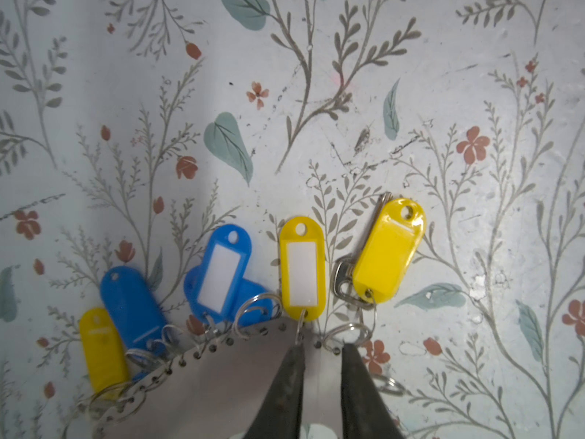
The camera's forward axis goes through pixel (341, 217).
How far is the yellow key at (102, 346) from the closed-fingertip point along each camera axis (x right, y down, z forward)? Report x, y, z in centimetres, measured from the fingertips.
=> (-11.9, 1.6, 4.1)
Determine the vector, in centimetres, from the camera's origin to the glossy yellow tag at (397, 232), with components along x right, y down, z forward.
=> (3.5, 0.7, 11.3)
hey, could you tell me where the white label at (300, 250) is compared to the gripper's fingertips? i'd like x, y, z in centimetres, with the camera's axes being x right, y down, z forward.
=> (-1.0, -3.5, 2.8)
